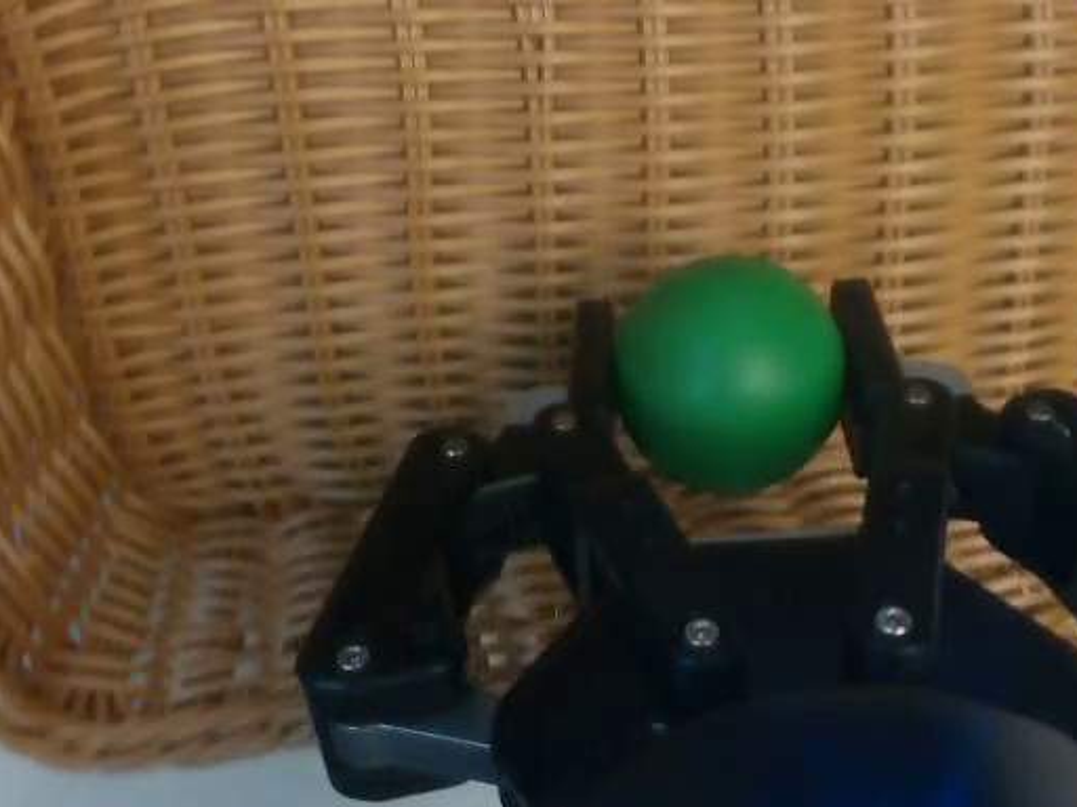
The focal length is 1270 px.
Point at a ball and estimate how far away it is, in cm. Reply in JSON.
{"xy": [730, 375], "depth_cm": 20.3}
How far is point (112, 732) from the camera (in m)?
0.26
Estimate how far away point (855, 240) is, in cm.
28.5
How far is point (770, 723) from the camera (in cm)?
12.1
